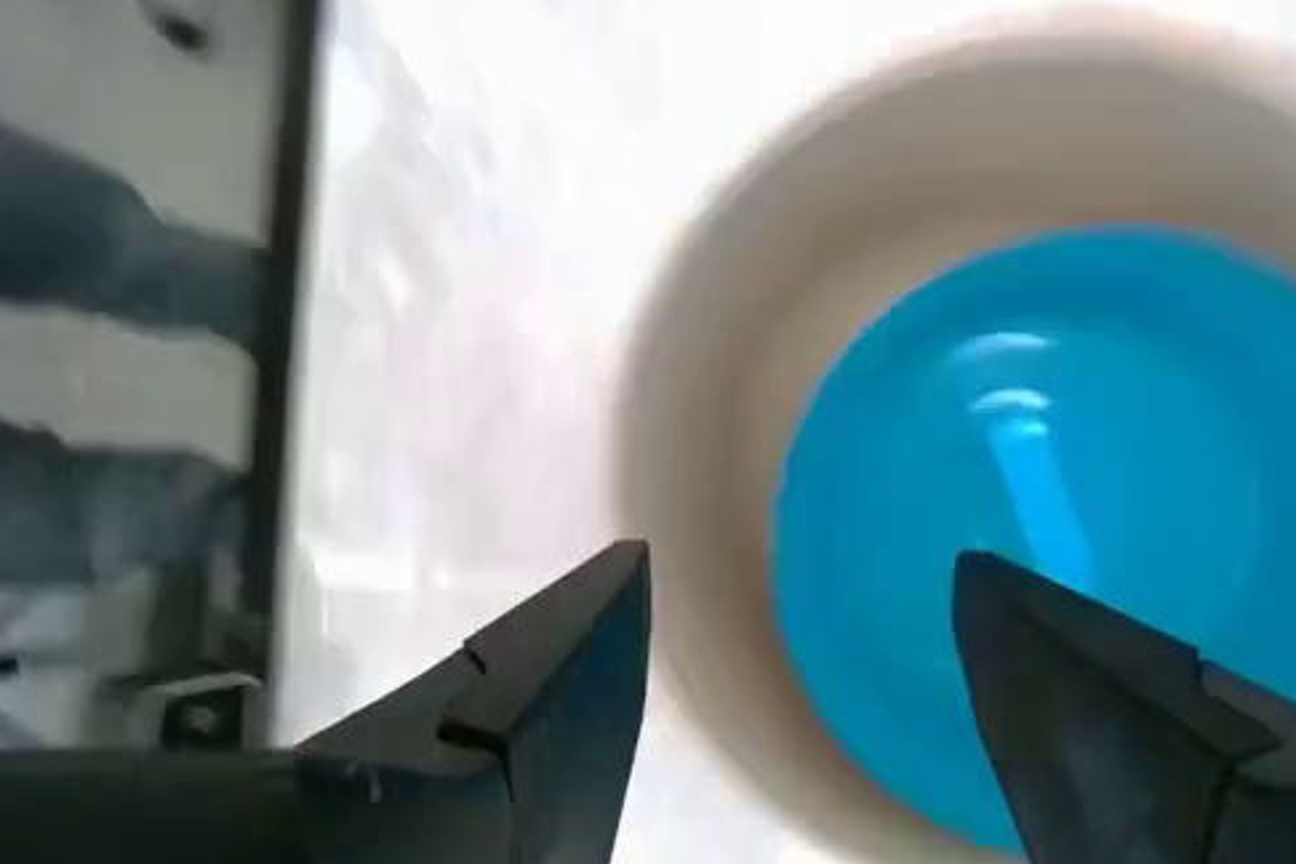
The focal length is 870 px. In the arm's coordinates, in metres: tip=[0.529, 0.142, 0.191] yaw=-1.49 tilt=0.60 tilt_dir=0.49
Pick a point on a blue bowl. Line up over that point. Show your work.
Blue bowl: pixel (1108, 526)
Where the gripper would land: (879, 585)
Gap right in the picture ≈ 0.052 m
Gap up in the picture ≈ 0.014 m
Picture right, in the arm's axes = (cos(yaw), sin(yaw)) = (cos(-1.49), sin(-1.49)) = (0.081, -0.997)
Picture up, in the arm's axes = (-sin(yaw), cos(yaw)) = (0.997, 0.081)
Move = gap right × picture right + gap up × picture up = 0.052 × (0.081, -0.997) + 0.014 × (0.997, 0.081) = (0.018, -0.051) m
Goal = tip + move = (0.529, 0.142) + (0.018, -0.051) = (0.547, 0.091) m
Distance to move = √(0.018² + (-0.051)²) = 0.054 m
Lined up before moving (within 0.02 m)? 0.054 ≥ 0.02, so no
